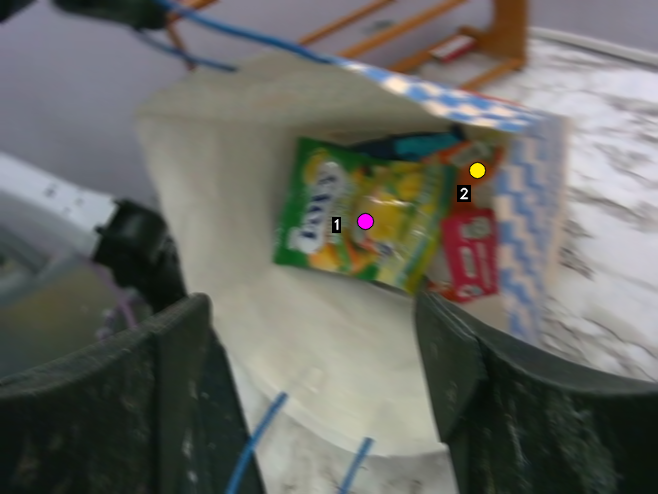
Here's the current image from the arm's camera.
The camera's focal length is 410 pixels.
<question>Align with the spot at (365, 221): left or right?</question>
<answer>right</answer>
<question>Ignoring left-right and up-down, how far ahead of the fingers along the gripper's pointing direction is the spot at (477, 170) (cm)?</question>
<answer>22.6</answer>
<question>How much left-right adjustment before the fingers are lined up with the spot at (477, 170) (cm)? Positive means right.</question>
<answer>15.3</answer>
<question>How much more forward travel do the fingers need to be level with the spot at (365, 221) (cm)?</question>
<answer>20.1</answer>
